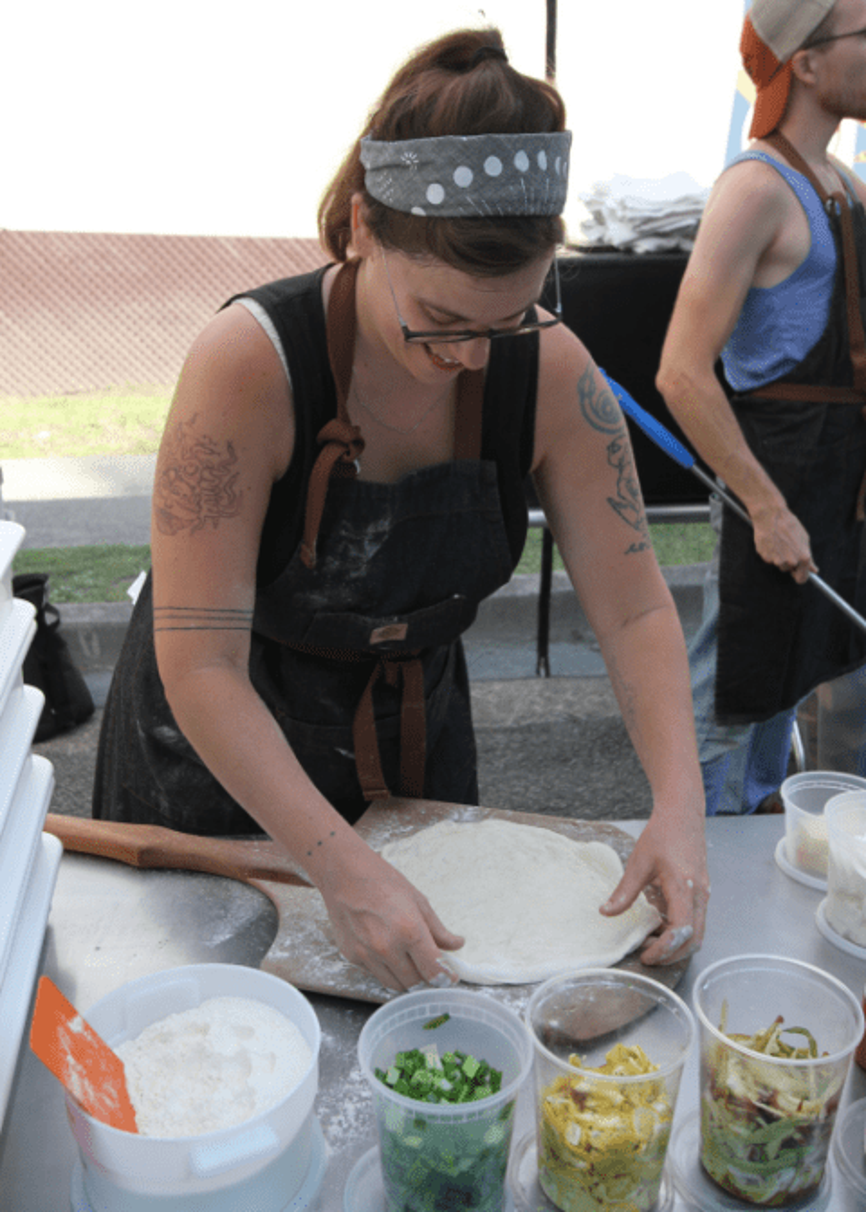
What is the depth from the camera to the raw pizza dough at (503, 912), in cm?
133.2
